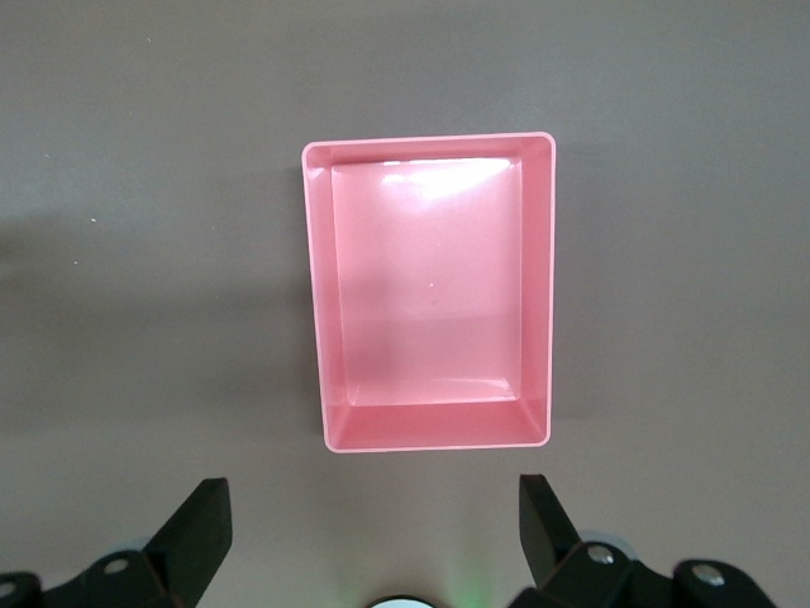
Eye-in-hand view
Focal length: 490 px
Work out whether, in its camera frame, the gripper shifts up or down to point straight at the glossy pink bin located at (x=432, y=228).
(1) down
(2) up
2
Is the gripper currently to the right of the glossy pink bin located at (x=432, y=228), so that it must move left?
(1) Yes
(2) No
2
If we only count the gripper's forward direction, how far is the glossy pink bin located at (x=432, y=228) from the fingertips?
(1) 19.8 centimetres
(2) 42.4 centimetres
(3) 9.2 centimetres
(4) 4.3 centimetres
2
